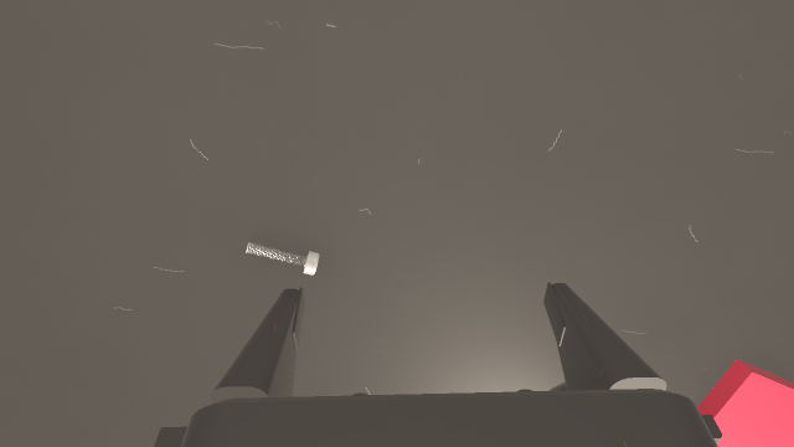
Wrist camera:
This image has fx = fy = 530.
To center on the bolt, the arm must translate left.
The fingertips would come level with the surface at column 292, row 52 after a forward move of 0.04 m.
With respect to the gripper tips, the lateral displacement of the surface at column 628, row 282 is 0.08 m right.
The surface at column 458, row 205 sits 0.03 m from the gripper's fingertips.
In the left-right direction, the surface at column 292, row 52 is displaced from the claw by 0.04 m left.
